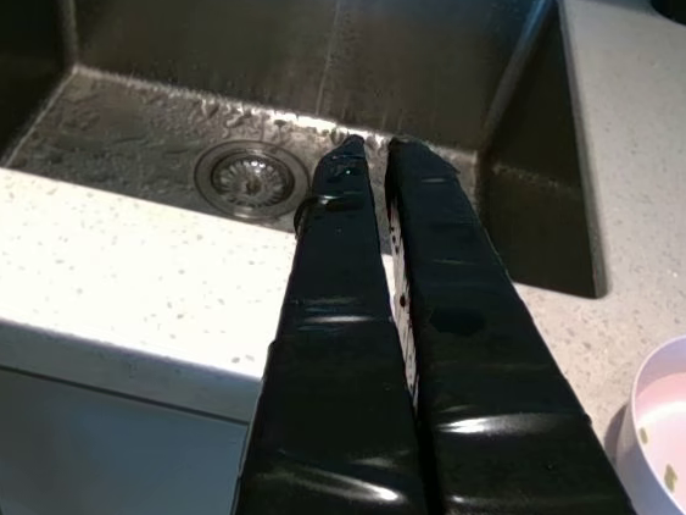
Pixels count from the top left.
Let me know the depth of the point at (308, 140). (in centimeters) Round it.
83 cm
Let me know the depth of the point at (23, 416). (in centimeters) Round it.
45 cm
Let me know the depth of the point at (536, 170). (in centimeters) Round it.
66 cm
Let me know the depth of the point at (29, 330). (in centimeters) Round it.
37 cm
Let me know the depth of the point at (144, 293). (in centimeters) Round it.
40 cm
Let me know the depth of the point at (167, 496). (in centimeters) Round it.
50 cm
